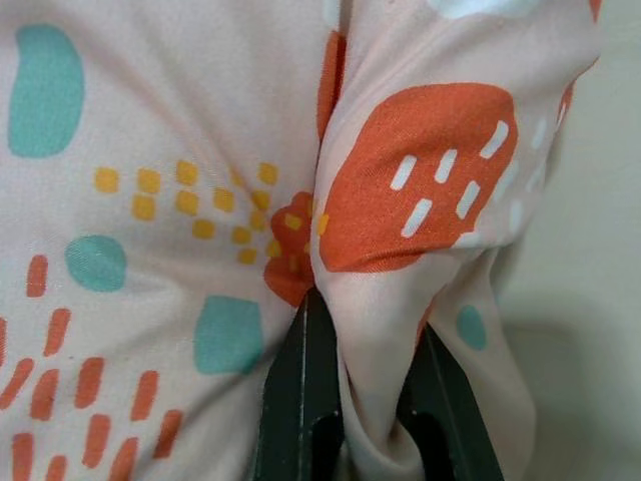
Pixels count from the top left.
Estimate depth: the point at (271, 156).
1: 6 cm 2: 9 cm
Answer:
2
What's the distance to the point at (411, 365) from the camera position?
1: 7 cm 2: 13 cm
Answer:
1
Is the separation between the point at (326, 100) and the camera under 4.2 cm?
1: Yes 2: No
Answer:
2
What distance separates the point at (229, 295) from the camera?
1: 5 cm 2: 4 cm 3: 8 cm 4: 12 cm
Answer:
3
